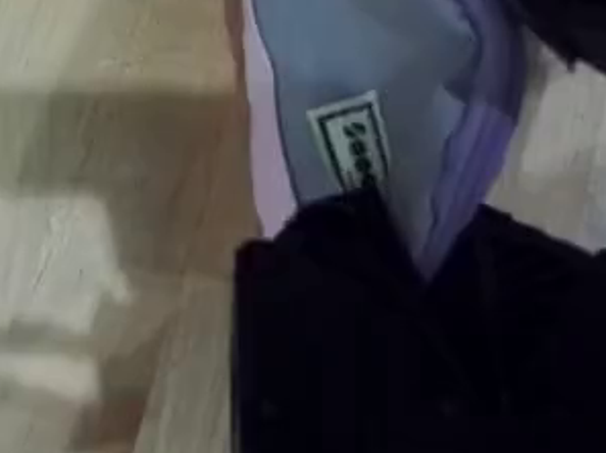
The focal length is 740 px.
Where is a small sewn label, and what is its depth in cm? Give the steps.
Pixel: (349, 119)
Edges: (341, 103), (366, 185)
Size in the image = √((366 - 341)² + (185 - 103)²) = 86 px
Physical size ≈ 2.2 cm
Distance = focal length × physical size / size in the image = 740 × 2.2 / 86 = 18.9 cm
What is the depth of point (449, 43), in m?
0.174
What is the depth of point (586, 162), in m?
0.274
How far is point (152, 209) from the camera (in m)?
0.244
